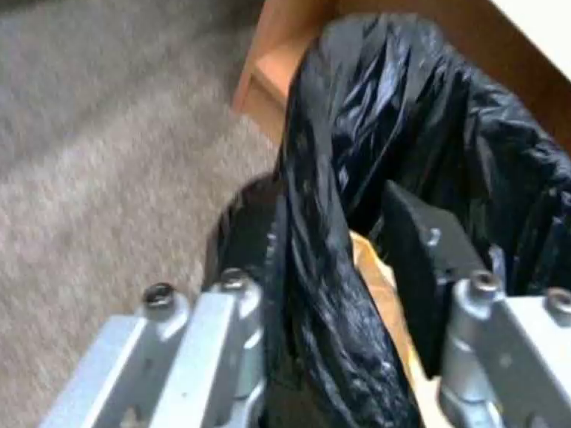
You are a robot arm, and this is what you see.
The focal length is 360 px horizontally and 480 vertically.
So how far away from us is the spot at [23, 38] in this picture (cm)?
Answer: ~42.5cm
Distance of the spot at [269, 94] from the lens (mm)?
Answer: ~497mm
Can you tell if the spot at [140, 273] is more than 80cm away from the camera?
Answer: No
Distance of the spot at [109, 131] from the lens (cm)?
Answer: ~42.0cm
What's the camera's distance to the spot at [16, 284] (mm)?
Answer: ~313mm
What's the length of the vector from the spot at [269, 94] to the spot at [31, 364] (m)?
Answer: ~0.341m
